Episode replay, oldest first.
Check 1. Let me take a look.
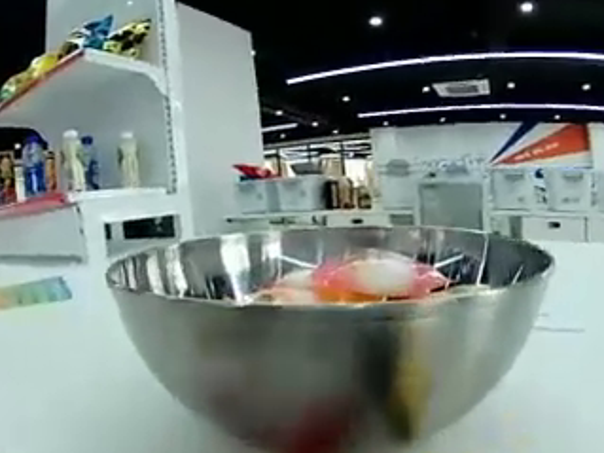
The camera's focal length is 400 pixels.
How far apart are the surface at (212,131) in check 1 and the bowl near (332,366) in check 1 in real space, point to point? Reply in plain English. The surface at (212,131) in check 1 and the bowl near (332,366) in check 1 sit about 3.12 m from each other.
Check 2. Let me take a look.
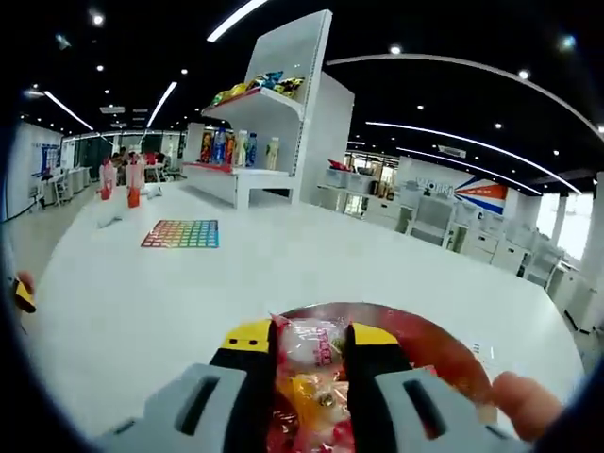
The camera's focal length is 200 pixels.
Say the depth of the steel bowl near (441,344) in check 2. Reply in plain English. Measured from the camera, the steel bowl near (441,344) in check 2 is 0.13 m away.
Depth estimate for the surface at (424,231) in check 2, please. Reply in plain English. Relative to the camera, the surface at (424,231) in check 2 sits at a depth of 1.86 m.
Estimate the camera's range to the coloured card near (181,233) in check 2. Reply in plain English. The coloured card near (181,233) in check 2 sits 0.46 m from the camera.
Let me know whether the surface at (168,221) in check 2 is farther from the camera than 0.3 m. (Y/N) Y
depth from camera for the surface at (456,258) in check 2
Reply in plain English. The camera's distance to the surface at (456,258) in check 2 comes out to 0.61 m.
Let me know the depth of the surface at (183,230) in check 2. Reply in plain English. The surface at (183,230) in check 2 sits 0.49 m from the camera.
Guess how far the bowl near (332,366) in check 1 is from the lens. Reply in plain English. The bowl near (332,366) in check 1 lies at roughly 0.09 m from the camera.
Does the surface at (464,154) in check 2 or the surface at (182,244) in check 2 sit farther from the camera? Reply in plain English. Out of the surface at (464,154) in check 2 and the surface at (182,244) in check 2, the one further from the camera is the surface at (464,154) in check 2.
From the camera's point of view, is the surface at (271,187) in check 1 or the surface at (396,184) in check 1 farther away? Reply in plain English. Looking at the surface at (396,184) in check 1 and the surface at (271,187) in check 1, the one further back is the surface at (271,187) in check 1.
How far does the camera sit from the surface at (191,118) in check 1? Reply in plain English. The camera depth at the surface at (191,118) in check 1 is 2.82 m.
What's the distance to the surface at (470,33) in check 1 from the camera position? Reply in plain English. The distance between the lens and the surface at (470,33) in check 1 is 4.17 m.
